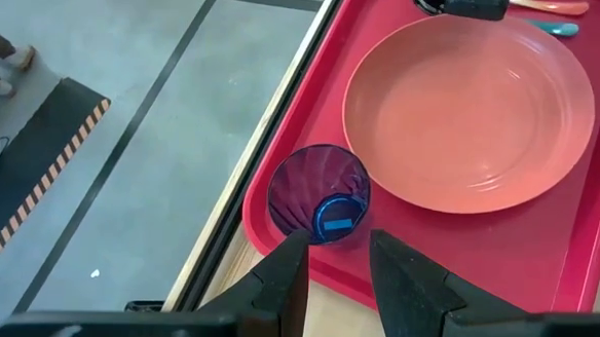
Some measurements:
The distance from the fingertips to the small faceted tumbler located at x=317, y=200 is 27.5 centimeters.
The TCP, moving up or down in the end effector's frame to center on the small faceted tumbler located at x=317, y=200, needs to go 8.9 centimeters down.
